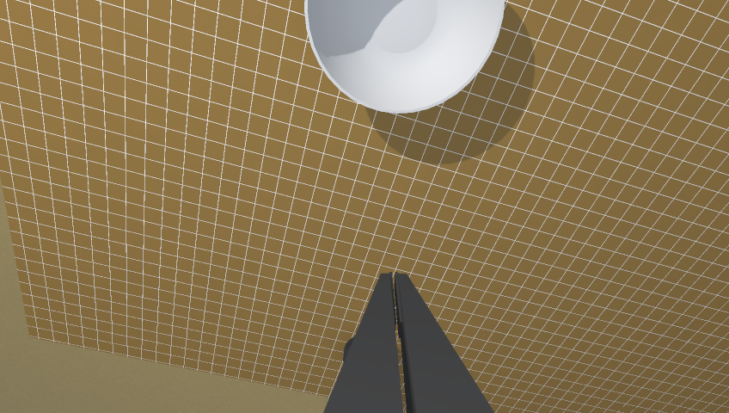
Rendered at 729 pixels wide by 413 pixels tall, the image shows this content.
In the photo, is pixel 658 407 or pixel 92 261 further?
pixel 658 407

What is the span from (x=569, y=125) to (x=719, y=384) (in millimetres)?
590

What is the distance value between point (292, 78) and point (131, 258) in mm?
359

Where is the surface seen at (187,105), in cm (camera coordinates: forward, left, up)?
(43.4, 20.6, 11.8)

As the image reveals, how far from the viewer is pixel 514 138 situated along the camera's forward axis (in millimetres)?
446

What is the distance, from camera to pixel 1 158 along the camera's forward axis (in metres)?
0.468

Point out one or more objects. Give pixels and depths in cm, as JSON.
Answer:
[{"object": "bowl", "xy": [402, 47], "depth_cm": 39.8}]

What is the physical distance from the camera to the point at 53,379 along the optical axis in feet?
6.840

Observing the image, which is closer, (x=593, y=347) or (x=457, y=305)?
(x=457, y=305)

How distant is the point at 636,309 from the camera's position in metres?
0.569

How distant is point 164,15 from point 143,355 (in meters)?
0.542

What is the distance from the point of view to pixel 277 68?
0.413 meters

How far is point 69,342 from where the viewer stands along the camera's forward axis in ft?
2.036

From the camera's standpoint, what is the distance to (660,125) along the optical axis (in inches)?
17.19

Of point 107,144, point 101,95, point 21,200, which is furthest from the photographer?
point 21,200

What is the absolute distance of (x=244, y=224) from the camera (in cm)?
50.8

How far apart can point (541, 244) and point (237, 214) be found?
0.419 meters

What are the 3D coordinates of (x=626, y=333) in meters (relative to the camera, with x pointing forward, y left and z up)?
(0.593, -0.418, -0.202)
